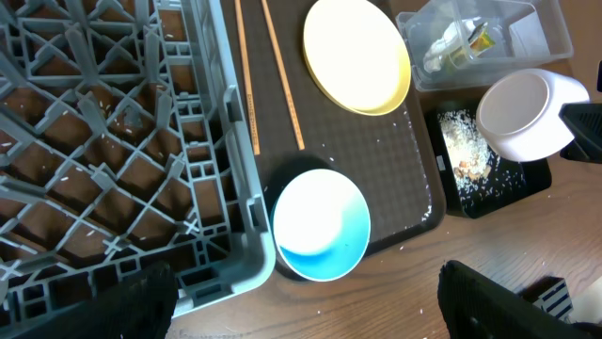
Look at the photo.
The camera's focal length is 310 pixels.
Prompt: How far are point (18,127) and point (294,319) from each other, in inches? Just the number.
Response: 12.5

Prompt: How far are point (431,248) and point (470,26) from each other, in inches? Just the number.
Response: 16.8

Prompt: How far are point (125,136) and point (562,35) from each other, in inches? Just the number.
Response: 29.7

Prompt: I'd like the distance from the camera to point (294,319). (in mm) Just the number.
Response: 349

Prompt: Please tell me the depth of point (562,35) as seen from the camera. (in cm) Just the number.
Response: 57.4

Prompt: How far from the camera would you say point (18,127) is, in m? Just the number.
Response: 0.237

